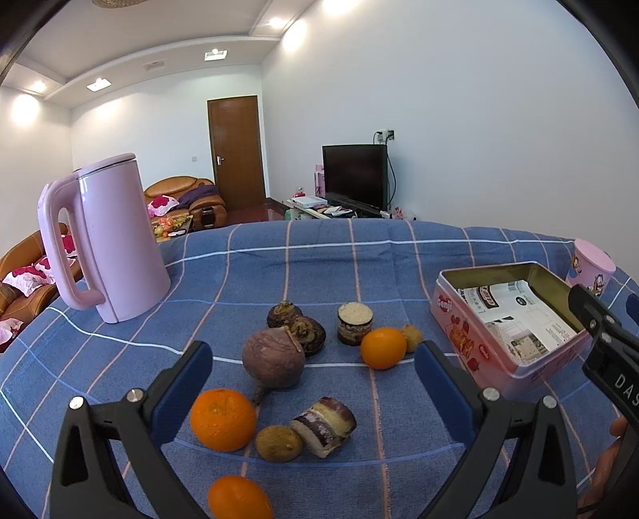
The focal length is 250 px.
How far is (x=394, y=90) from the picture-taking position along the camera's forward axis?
1229 millimetres

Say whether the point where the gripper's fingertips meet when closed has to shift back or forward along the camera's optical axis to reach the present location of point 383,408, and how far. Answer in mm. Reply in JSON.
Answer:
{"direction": "forward", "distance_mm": 28}

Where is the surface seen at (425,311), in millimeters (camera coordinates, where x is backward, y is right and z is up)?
(-260, 132, -44)

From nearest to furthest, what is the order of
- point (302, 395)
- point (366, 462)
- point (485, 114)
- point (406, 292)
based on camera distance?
point (366, 462) < point (302, 395) < point (406, 292) < point (485, 114)

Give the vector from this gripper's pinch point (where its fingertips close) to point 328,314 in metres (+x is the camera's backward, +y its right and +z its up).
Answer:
(-0.136, 0.018, -0.011)

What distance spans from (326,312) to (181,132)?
14.111 ft

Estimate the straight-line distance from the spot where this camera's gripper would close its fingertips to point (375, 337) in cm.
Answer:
8.2

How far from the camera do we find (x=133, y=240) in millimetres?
257

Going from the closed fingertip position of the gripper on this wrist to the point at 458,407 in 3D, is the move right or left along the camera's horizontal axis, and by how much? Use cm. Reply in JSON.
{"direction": "right", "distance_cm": 4.9}

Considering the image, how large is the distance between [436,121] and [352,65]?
99.4 centimetres

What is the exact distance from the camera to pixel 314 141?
2.357 m

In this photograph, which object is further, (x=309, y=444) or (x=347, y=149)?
(x=347, y=149)

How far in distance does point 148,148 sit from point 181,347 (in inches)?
168.53

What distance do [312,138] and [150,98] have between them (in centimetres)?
305.7

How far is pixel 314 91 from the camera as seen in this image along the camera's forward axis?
2.060 m

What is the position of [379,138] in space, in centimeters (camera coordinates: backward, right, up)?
(-148.4, 46.8, 94.5)

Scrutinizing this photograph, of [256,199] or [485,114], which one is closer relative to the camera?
[485,114]

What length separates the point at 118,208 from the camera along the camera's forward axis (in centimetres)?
22.6

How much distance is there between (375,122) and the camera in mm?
1507

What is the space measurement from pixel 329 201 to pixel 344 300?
1910mm

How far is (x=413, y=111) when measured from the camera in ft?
3.847

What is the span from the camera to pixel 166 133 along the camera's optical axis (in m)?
2.998

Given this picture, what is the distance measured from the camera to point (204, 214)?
2.896 m

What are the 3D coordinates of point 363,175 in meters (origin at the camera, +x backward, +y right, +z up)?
(-1.594, 0.356, 0.684)

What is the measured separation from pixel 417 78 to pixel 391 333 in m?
1.595

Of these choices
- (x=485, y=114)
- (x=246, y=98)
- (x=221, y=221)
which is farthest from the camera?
(x=246, y=98)

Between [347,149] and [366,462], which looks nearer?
[366,462]
